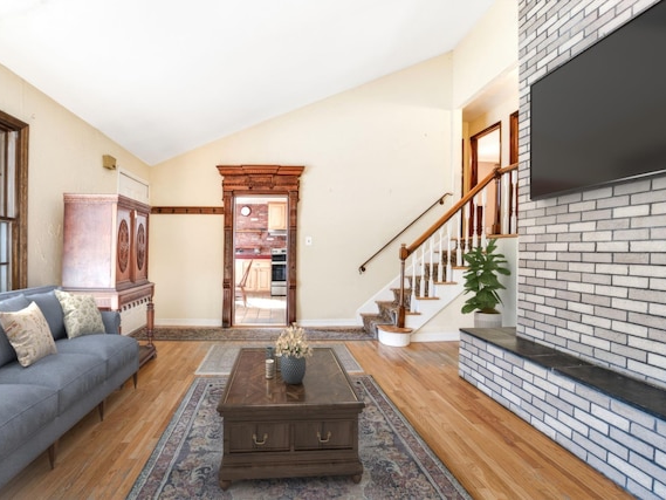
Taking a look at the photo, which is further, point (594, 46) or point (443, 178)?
point (443, 178)

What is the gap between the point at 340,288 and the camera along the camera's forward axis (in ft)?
17.9

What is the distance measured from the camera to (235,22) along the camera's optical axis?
9.96 feet

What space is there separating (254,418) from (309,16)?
3.38 metres

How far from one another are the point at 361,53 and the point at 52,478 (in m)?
4.75

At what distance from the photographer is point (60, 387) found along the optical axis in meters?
1.91

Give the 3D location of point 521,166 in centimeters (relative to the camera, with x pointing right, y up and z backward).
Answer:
(152, 67, -300)

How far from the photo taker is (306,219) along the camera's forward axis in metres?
5.41

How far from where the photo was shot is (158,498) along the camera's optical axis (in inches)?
65.5

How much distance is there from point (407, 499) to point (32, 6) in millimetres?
3465

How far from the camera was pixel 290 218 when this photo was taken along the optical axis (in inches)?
210

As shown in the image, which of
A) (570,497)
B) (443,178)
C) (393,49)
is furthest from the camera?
(443,178)

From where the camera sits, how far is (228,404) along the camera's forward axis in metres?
1.75

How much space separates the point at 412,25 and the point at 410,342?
3793 millimetres

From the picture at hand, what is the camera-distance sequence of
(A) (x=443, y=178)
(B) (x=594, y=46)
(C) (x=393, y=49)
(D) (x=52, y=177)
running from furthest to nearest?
(A) (x=443, y=178) > (C) (x=393, y=49) > (D) (x=52, y=177) > (B) (x=594, y=46)

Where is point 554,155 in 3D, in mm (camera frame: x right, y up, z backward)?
(1530, 657, -2573)

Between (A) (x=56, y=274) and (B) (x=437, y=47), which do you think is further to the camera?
(B) (x=437, y=47)

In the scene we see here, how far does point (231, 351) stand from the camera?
4.05 m

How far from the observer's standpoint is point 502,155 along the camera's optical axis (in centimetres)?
576

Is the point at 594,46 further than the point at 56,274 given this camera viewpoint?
No

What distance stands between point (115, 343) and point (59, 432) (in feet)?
2.60

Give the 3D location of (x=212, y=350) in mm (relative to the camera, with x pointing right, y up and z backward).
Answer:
(-1350, -1125, -4086)

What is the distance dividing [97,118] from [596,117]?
14.2ft
